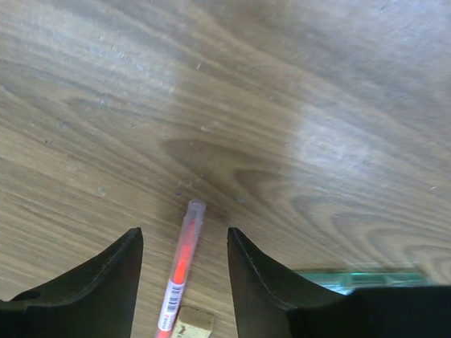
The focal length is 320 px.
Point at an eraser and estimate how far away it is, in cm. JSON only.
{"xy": [193, 331], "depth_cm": 19.6}
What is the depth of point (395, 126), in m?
0.122
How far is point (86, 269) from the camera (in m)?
0.096
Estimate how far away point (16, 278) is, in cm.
21.8
